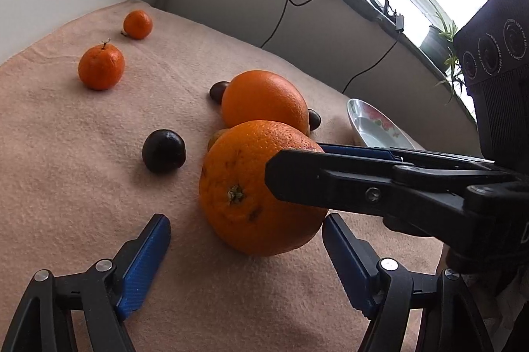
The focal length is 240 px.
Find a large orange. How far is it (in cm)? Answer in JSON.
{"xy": [252, 221], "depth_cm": 9.8}
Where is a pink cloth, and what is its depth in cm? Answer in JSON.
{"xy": [47, 183], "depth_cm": 9.7}
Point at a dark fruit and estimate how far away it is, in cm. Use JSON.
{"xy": [164, 153], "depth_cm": 13.3}
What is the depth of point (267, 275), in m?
0.12
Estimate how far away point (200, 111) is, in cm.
19.9
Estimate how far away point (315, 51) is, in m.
0.49
